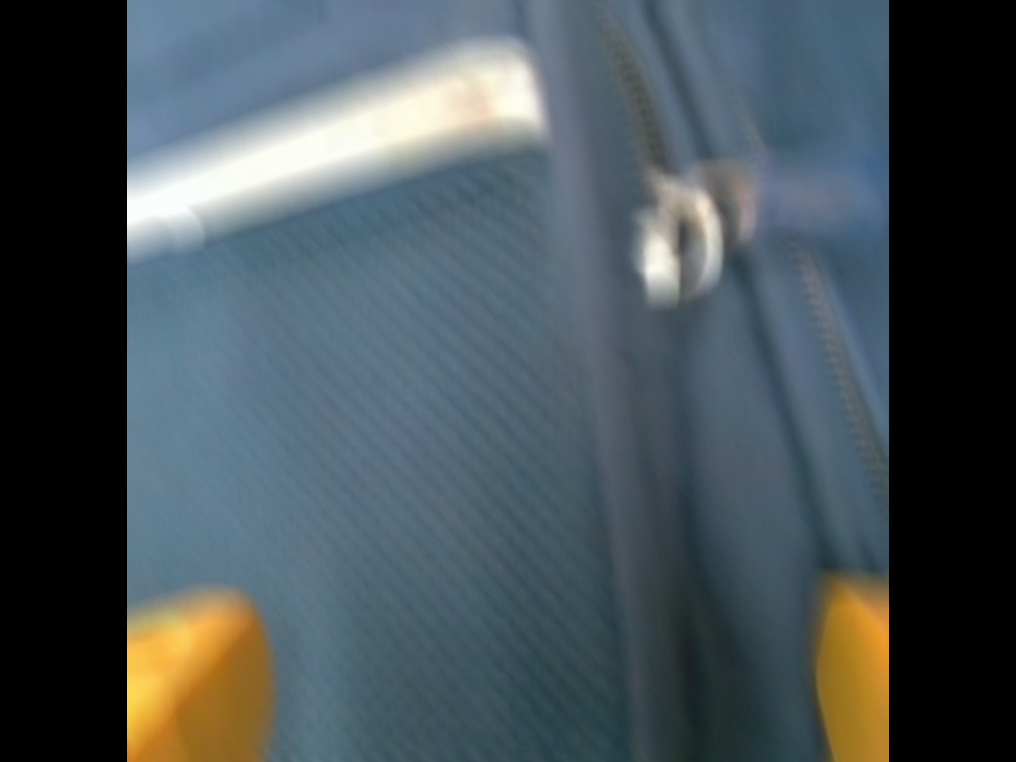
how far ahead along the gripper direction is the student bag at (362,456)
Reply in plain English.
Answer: Close to 25 mm.
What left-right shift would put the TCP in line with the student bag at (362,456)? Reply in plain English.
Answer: 23 mm to the left or so.
